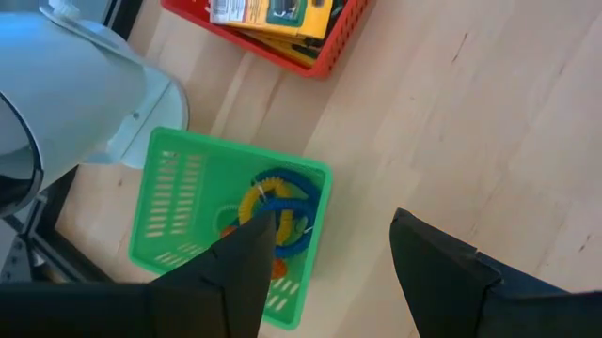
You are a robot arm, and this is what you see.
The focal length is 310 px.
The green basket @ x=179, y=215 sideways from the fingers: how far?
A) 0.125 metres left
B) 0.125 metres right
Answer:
A) 0.125 metres left
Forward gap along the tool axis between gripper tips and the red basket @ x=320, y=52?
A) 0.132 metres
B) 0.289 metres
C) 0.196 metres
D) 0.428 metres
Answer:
A) 0.132 metres
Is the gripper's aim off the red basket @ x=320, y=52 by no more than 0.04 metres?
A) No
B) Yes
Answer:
A) No
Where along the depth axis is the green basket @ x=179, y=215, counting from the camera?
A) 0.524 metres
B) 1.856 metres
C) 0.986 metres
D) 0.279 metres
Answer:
D) 0.279 metres
